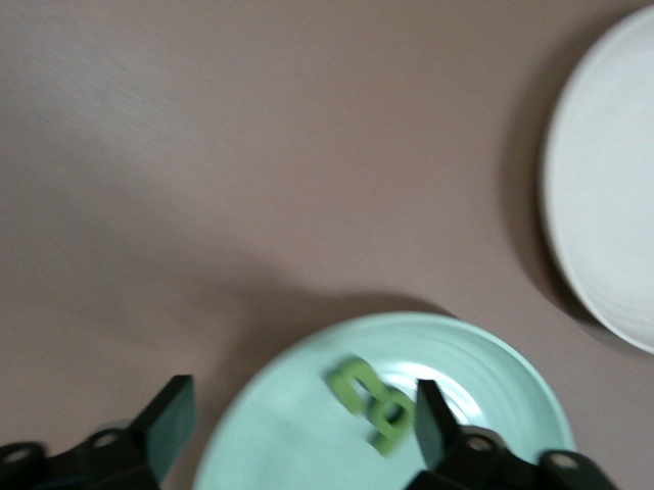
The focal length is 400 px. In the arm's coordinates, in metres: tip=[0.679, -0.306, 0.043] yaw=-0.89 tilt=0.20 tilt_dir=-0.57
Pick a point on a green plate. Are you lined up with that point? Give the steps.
Green plate: pixel (287, 434)
Where the gripper would land: (296, 371)
Error right in the picture ≈ -0.006 m
Error up in the picture ≈ -0.035 m
Picture right, in the arm's axes = (cos(yaw), sin(yaw)) = (cos(-0.89), sin(-0.89)) = (0.629, -0.777)
Picture up, in the arm's axes = (-sin(yaw), cos(yaw)) = (0.777, 0.629)
Move = error right × picture right + error up × picture up = -0.006 × (0.629, -0.777) + (-0.035) × (0.777, 0.629) = (-0.031, -0.017) m
Goal = tip + move = (0.679, -0.306) + (-0.031, -0.017) = (0.648, -0.323) m
Distance to move = √((-0.031)² + (-0.017)²) = 0.035 m
Lined up (within 0.02 m)? 0.035 ≥ 0.02, so no
